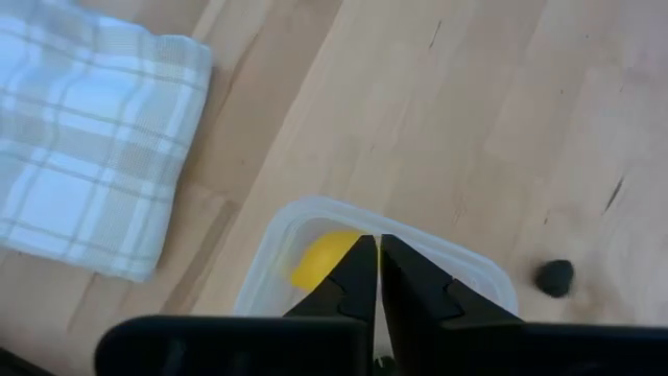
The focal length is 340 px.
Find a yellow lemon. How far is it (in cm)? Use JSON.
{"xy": [326, 252], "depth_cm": 20.3}
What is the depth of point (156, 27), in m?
0.246
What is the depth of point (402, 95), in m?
0.245
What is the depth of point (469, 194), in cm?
23.9
